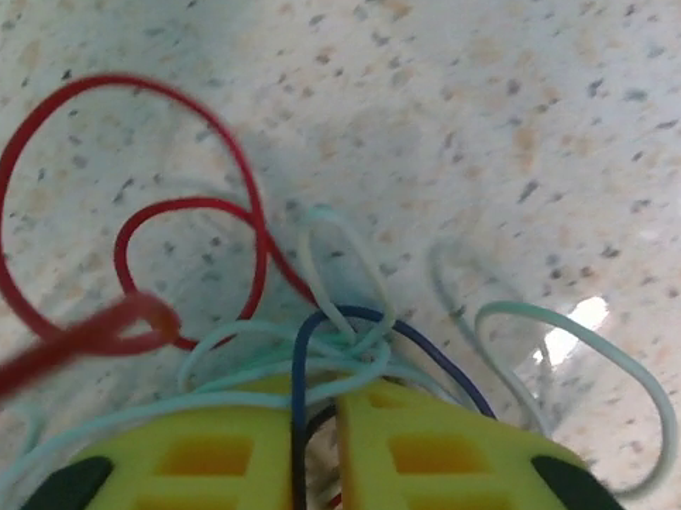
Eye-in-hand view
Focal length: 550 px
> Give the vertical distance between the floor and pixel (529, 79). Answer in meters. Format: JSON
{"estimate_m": 0.000}
